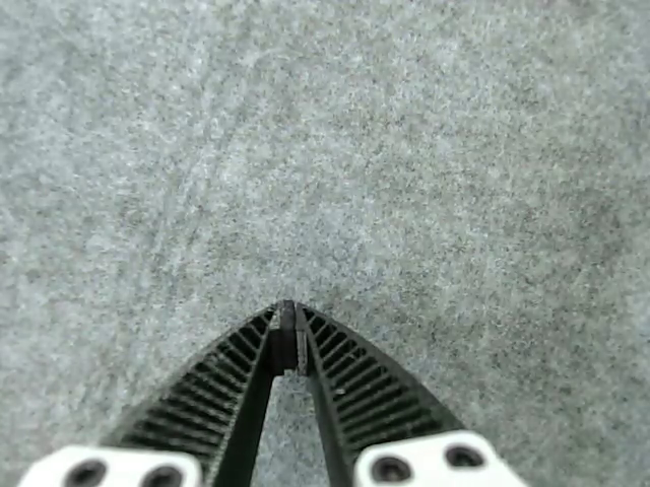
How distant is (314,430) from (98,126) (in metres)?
0.115

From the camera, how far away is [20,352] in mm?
141

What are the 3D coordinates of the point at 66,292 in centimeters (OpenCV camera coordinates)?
(-7.5, 1.7, 14.2)

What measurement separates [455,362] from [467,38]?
9.9 centimetres

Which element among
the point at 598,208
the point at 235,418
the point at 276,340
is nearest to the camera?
the point at 235,418

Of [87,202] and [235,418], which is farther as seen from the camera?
[87,202]

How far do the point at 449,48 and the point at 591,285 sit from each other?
83 millimetres

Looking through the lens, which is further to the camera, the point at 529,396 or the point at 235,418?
the point at 529,396

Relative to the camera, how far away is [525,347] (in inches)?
5.27

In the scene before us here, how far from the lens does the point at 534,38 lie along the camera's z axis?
143mm

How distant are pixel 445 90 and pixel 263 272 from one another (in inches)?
3.10

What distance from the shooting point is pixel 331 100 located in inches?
5.67

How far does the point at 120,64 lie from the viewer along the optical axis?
0.488ft

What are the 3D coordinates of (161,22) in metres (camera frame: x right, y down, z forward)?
(-0.048, -0.070, 0.149)

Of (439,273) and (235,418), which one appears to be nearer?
(235,418)

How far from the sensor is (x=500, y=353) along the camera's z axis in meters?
0.134

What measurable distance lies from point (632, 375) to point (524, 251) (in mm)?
46

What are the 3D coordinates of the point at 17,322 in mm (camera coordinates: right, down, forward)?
(-90, 26, 142)

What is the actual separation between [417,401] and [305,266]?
61mm

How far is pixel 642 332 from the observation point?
133mm

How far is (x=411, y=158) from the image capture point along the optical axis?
0.462 ft

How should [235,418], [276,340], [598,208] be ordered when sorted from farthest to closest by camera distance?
[598,208] → [276,340] → [235,418]

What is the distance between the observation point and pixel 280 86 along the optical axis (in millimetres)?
145
